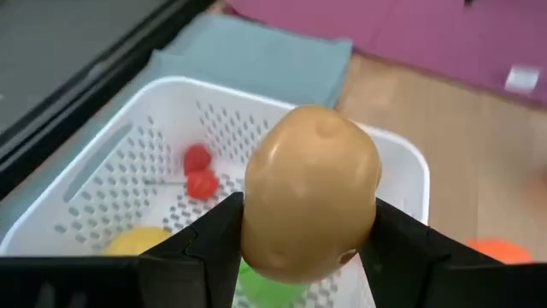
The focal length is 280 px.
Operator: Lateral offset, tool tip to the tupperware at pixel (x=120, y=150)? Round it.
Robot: 11 cm left
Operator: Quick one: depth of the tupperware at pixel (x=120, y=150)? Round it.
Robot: approx. 18 cm
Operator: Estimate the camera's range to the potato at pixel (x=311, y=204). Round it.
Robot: approx. 7 cm
